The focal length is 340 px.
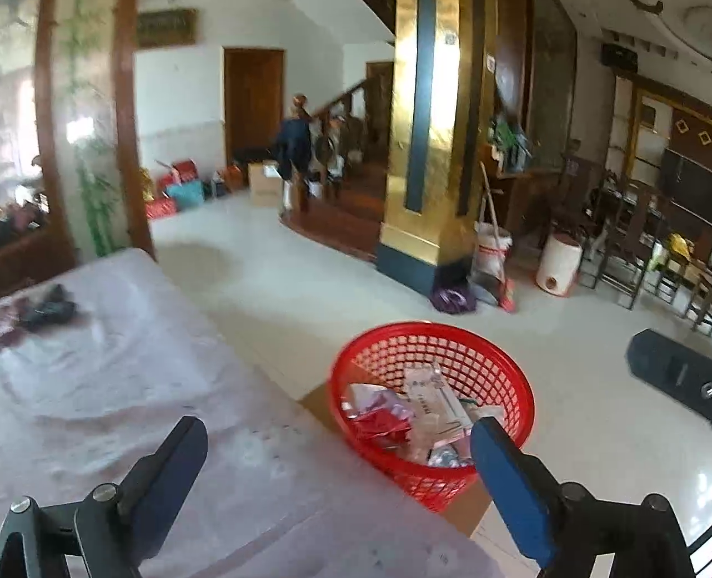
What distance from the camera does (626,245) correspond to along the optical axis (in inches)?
85.60

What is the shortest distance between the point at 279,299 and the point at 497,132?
1696 millimetres

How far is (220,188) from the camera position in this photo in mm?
3949

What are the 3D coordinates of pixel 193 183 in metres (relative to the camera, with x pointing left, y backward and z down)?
(1.896, -3.602, -1.299)

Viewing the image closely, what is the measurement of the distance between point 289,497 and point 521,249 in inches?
123.23

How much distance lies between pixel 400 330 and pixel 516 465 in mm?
321

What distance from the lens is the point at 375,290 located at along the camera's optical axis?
2104mm

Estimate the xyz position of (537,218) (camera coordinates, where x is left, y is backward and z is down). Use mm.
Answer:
(-1879, -3151, -772)

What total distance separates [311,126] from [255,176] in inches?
35.12

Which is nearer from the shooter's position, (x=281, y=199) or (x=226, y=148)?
(x=281, y=199)

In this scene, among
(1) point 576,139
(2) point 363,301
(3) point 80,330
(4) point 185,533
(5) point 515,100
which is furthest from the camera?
(1) point 576,139

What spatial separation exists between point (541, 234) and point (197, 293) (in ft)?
10.099

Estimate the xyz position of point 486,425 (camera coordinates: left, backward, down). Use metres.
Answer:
(-0.041, -0.095, 0.042)

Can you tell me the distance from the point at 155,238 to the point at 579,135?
17.366ft

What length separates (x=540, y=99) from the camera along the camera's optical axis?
8.745ft

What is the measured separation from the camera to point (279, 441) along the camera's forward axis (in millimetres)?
272

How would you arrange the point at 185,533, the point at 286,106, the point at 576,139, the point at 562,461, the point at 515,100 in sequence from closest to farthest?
1. the point at 185,533
2. the point at 562,461
3. the point at 515,100
4. the point at 576,139
5. the point at 286,106

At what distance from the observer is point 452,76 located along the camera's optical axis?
142.9cm

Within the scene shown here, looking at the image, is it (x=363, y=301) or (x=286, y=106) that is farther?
(x=286, y=106)

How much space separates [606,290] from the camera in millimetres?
2382

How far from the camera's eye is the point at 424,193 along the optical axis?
1.832 m

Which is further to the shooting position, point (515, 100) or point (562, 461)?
point (515, 100)

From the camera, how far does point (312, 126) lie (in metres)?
2.873
